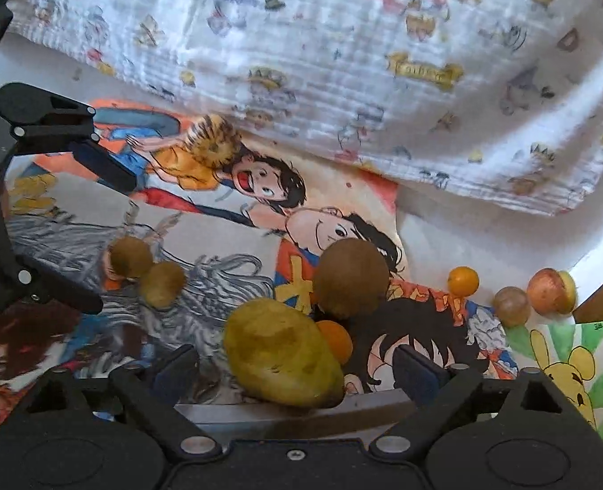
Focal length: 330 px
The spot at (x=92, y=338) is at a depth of 15 cm.
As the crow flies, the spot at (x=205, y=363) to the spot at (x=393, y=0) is 31 cm.
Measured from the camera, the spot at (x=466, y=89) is 26 cm away.
